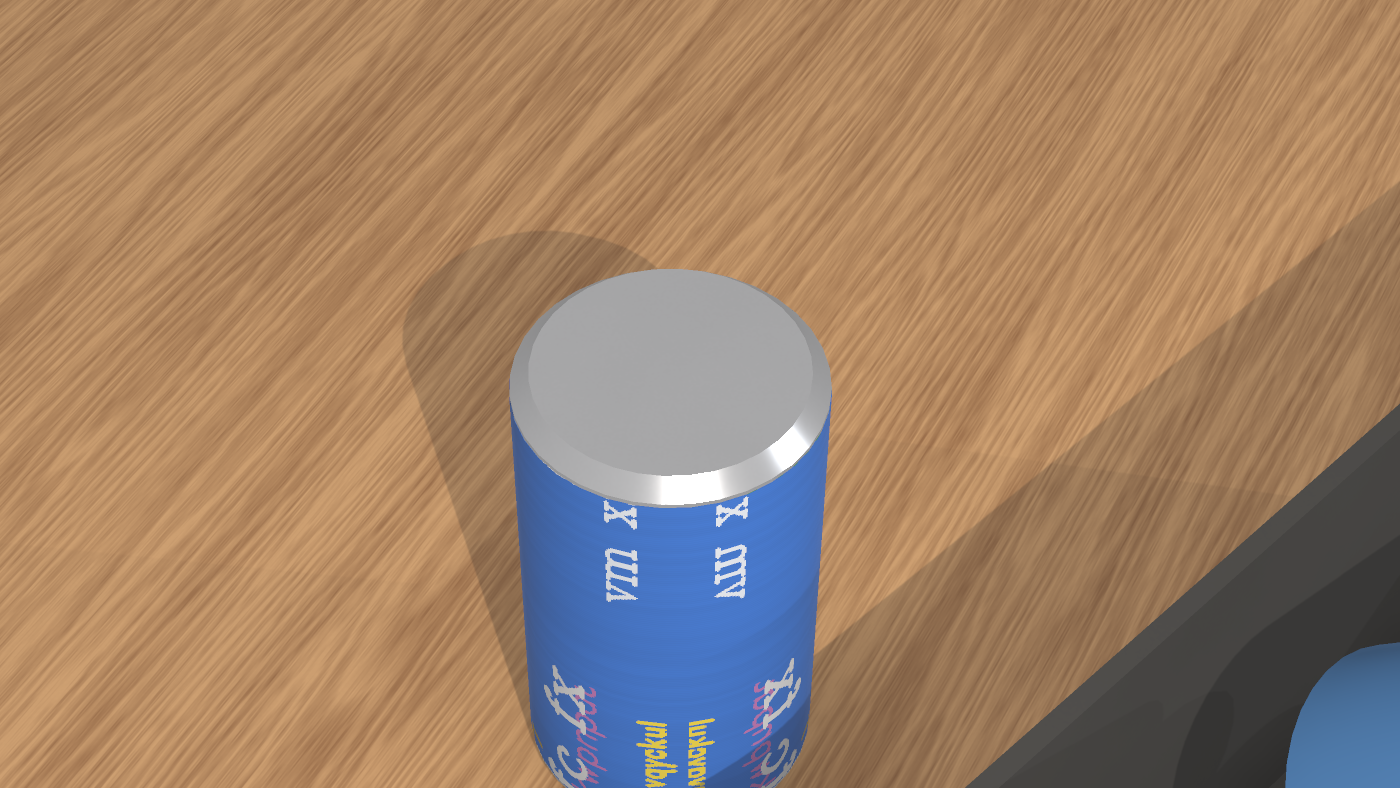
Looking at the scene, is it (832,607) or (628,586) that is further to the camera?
(832,607)

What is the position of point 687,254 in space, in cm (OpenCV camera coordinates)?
(-0.4, -3.9, 71.5)

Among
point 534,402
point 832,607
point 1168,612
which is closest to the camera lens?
point 1168,612

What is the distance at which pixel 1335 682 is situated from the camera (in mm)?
462

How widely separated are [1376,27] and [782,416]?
358mm

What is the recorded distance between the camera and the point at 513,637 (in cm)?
62.3

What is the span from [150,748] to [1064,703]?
0.788 ft

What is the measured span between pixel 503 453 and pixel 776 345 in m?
0.16

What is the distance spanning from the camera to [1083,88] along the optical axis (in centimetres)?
76.5

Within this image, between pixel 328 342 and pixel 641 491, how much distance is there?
215 mm

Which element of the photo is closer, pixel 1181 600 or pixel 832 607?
pixel 1181 600

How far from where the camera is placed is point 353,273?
70.9 centimetres

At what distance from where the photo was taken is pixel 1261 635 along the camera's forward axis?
1.702 feet

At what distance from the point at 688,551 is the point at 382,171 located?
0.26 meters

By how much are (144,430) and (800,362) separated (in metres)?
0.22

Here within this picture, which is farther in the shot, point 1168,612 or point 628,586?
point 628,586

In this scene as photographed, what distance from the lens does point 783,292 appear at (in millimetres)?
705

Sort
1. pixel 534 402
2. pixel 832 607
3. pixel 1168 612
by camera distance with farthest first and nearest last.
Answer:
pixel 832 607, pixel 534 402, pixel 1168 612

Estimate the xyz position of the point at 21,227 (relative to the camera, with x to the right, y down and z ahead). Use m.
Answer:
(-0.192, -0.047, 0.720)

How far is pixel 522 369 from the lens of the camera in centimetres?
51.8

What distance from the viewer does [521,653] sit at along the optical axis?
0.62 m

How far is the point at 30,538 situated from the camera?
64.3 cm

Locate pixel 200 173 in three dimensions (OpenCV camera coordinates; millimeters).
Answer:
(-145, -64, 736)
